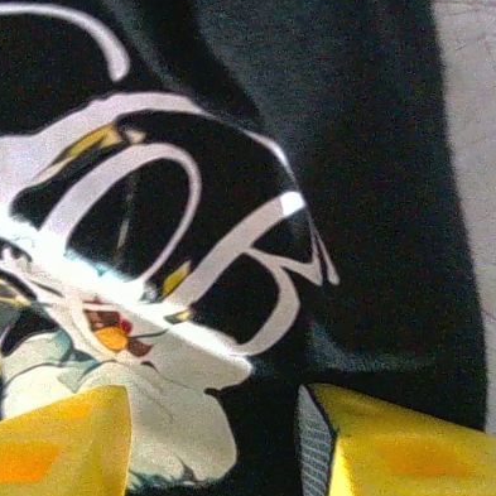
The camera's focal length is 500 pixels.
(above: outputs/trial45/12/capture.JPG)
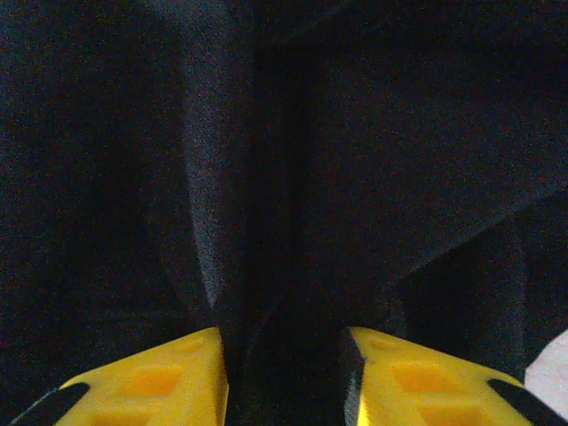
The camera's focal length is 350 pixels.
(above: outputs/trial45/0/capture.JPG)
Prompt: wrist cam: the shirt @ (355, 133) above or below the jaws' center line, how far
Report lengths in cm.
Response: 4.8 centimeters up

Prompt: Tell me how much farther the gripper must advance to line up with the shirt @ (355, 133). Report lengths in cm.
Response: roughly 3.6 centimeters

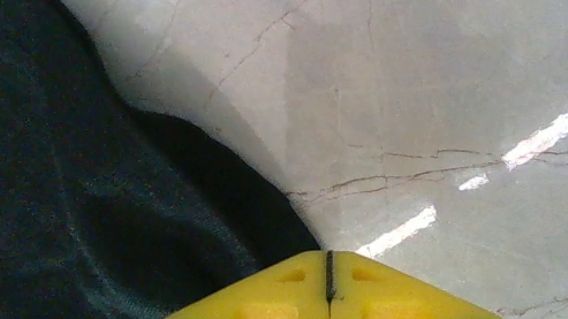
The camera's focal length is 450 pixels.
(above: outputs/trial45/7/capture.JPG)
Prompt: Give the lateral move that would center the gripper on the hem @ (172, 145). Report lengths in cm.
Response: 3.7 centimeters to the left

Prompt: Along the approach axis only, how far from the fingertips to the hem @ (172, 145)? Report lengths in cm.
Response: roughly 2.4 centimeters

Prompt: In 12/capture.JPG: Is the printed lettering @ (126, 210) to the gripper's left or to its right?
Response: left

